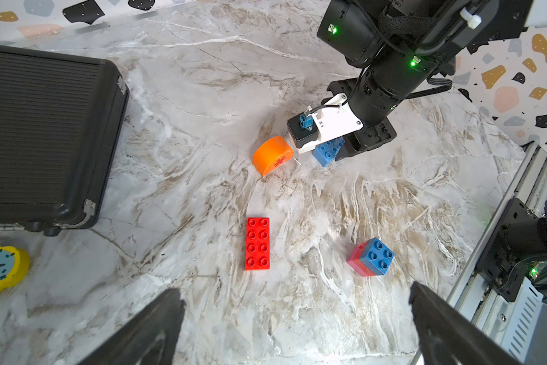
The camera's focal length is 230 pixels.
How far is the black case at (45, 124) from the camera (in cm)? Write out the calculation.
True size ~ 21.1 cm
Edges: (38, 230), (51, 53)
Size in pixels = sqrt((51 - 38)**2 + (230 - 53)**2) = 177 px
Depth = focal length * true size / size in pixels = 230 * 21.1 / 177 = 27.4 cm
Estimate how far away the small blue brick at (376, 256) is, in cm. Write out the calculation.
True size ~ 3.7 cm
Edges: (368, 267), (386, 246)
Size in pixels = sqrt((386 - 368)**2 + (267 - 246)**2) = 28 px
Depth = focal length * true size / size in pixels = 230 * 3.7 / 28 = 30.4 cm
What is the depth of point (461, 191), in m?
0.459
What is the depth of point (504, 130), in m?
0.617
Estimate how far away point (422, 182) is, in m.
0.444
